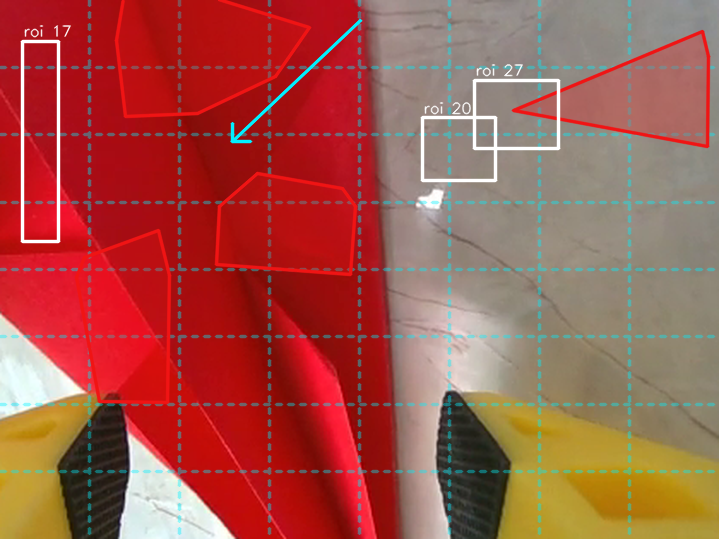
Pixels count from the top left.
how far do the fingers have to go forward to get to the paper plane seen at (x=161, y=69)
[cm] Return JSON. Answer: {"answer_cm": 5.1}
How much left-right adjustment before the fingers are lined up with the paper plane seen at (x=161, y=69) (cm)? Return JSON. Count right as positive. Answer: {"right_cm": -2.2}
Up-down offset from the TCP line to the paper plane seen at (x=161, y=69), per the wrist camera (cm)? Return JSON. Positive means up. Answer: {"up_cm": 3.5}
